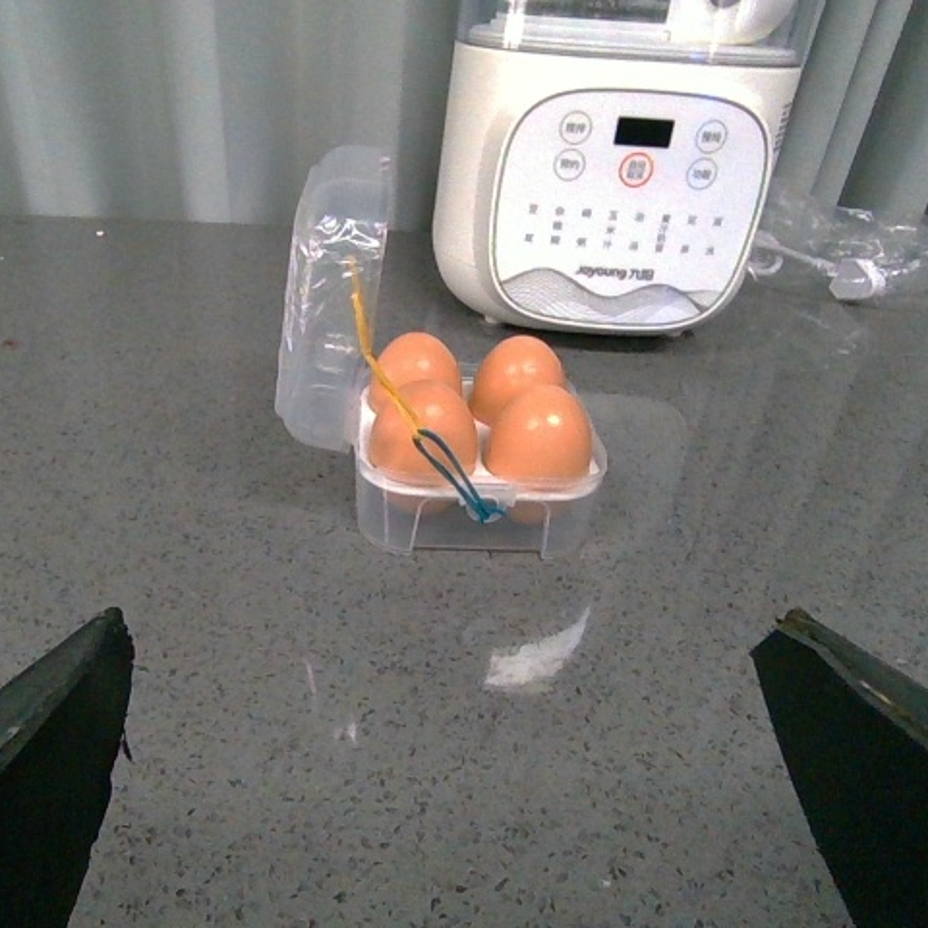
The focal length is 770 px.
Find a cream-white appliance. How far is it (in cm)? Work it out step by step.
Location: (615, 126)
Edges: (444, 148), (770, 170)
Span in pixels = √((770 − 444)² + (170 − 148)²) = 327 px
Actual span ≈ 18.8 cm
Distance from the camera = focal length × actual span ÷ span in pixels = 770 × 18.8 ÷ 327 = 44.3 cm
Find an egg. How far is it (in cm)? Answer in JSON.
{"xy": [521, 362], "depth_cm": 33.3}
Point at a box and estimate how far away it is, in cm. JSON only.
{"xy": [405, 517], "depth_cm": 30.1}
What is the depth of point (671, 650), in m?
0.272
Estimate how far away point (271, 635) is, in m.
0.269
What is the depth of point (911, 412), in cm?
44.5
